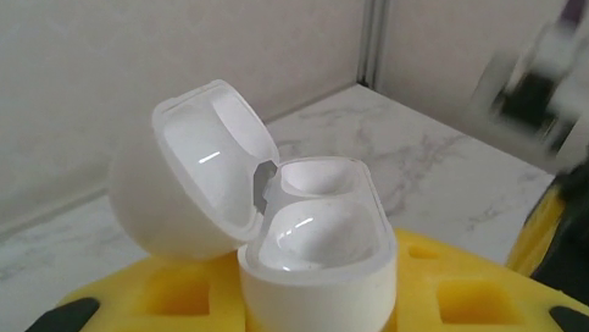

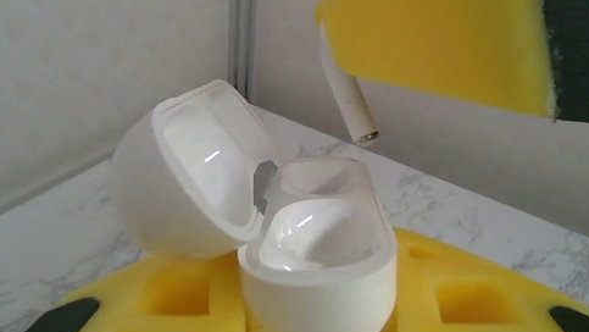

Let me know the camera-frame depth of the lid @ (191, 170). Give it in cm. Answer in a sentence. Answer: The distance from the camera to the lid @ (191, 170) is 6.9 cm.
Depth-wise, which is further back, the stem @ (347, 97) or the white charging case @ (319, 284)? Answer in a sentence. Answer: Ranking the stem @ (347, 97) and the white charging case @ (319, 284) by depth, the farther comes out as the stem.
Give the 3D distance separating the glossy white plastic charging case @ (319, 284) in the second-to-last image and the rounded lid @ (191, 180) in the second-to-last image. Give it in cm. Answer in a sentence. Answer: Measured point to point, the glossy white plastic charging case @ (319, 284) in the second-to-last image and the rounded lid @ (191, 180) in the second-to-last image are 2.4 cm apart.
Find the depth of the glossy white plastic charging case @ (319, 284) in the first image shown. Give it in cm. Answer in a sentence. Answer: The glossy white plastic charging case @ (319, 284) in the first image shown is at a depth of 5.6 cm.
